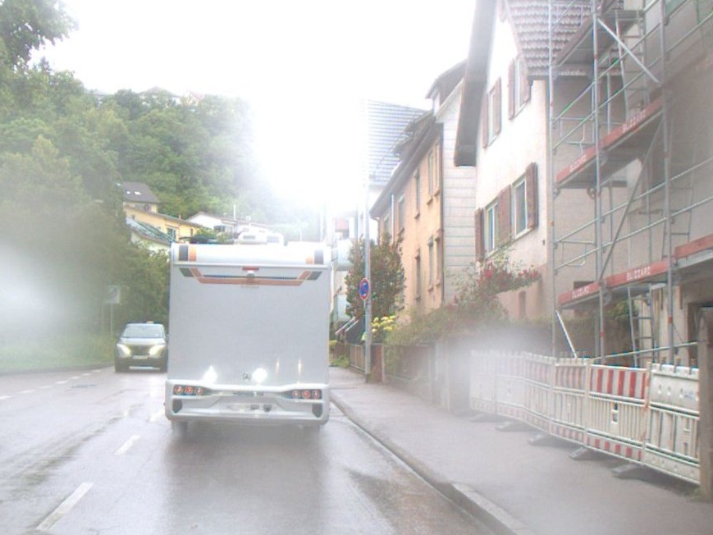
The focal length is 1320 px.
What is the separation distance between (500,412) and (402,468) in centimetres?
720

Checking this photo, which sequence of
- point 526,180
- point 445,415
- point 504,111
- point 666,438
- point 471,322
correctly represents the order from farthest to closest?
point 504,111 → point 526,180 → point 471,322 → point 445,415 → point 666,438

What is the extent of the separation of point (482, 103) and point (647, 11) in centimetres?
1456

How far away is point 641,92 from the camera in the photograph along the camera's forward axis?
2211 centimetres

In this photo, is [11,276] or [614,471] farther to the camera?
[11,276]

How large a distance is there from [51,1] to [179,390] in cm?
547

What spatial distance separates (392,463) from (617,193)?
548 inches

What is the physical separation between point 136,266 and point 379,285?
29.3 metres

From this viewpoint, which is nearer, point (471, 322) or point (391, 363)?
point (471, 322)

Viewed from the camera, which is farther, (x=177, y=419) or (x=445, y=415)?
(x=445, y=415)

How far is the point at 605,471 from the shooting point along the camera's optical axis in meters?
13.7

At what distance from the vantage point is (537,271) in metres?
28.1

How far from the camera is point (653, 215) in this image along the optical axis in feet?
70.4

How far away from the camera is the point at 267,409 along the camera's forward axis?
17403mm

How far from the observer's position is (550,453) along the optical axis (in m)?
16.0

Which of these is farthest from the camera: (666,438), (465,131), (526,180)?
(465,131)

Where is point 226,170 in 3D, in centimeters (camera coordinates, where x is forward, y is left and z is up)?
(1759, 173, 124)

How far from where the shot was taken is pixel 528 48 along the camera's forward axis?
28.2 m

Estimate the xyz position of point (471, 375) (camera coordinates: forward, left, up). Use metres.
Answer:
(24.35, -2.06, -1.87)

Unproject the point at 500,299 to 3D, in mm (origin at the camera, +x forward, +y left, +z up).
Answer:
(27415, -2889, -621)

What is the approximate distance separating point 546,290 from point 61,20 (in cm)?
1608

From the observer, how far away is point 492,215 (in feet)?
113

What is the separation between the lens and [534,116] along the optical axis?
2920cm
